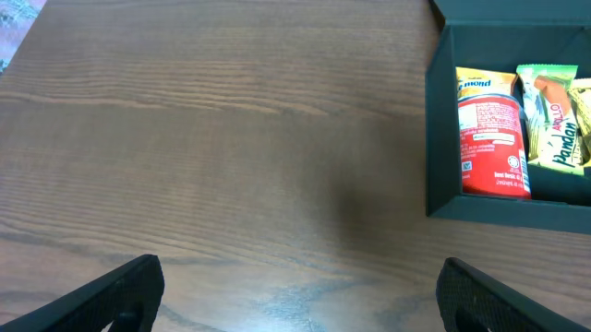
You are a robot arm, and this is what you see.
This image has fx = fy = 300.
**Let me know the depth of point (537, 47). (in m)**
0.305

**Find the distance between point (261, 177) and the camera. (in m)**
0.345

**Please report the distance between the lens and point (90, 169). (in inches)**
14.9

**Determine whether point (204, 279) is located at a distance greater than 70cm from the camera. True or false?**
false

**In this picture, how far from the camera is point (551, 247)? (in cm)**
28.2

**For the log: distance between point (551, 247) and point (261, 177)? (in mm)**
297

